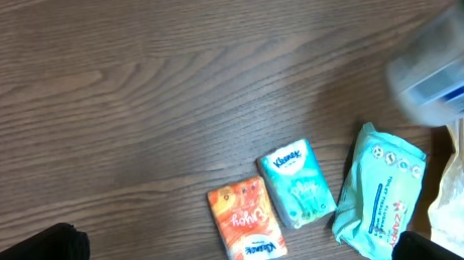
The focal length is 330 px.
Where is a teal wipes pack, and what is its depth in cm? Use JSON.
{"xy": [381, 187], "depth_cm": 31.3}
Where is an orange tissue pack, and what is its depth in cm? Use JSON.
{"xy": [240, 203], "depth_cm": 29.3}
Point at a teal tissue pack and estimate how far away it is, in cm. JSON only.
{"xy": [290, 167], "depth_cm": 30.2}
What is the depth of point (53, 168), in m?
0.312
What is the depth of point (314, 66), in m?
0.353
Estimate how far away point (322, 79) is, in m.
0.351
